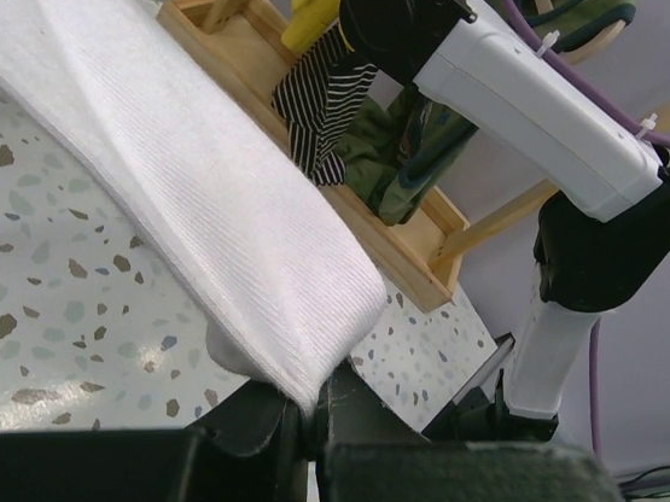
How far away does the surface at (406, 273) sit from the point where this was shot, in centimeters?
71.0
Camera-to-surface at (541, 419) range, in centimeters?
52.2
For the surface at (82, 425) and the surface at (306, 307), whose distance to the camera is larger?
surface at (82, 425)
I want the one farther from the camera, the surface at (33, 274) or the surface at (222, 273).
surface at (33, 274)
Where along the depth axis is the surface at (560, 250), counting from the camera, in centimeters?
37.0
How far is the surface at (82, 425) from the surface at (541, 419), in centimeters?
46.2
